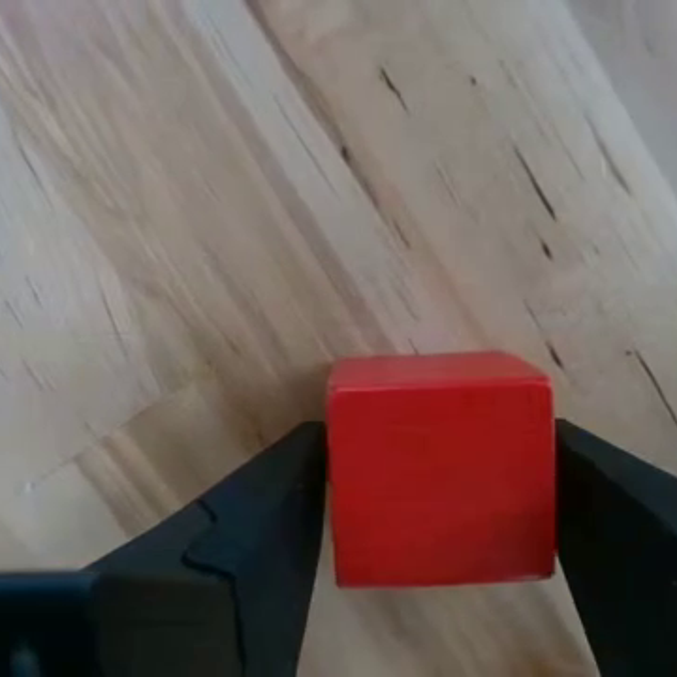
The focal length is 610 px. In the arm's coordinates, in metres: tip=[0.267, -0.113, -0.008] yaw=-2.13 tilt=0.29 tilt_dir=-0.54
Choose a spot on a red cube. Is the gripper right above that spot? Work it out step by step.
Red cube: pixel (440, 467)
Spot straight below the gripper: (440, 444)
Offset right in the picture ~ -0.002 m
Offset up in the picture ~ 0.003 m
Picture right, in the arm's axes = (cos(yaw), sin(yaw)) = (cos(-2.13), sin(-2.13)) = (-0.531, -0.848)
Picture up, in the arm's axes = (-sin(yaw), cos(yaw)) = (0.848, -0.531)
Move = offset right * picture right + offset up * picture up = -0.002 * (-0.531, -0.848) + 0.003 * (0.848, -0.531) = (0.004, 0.000) m
New position = tip + move = (0.267, -0.113) + (0.004, 0.000) = (0.271, -0.113) m
Length of the move = sqrt(0.004**2 + 0.000**2) = 0.004 m
Lined up (within 0.02 m)? 0.004 < 0.02, so yes
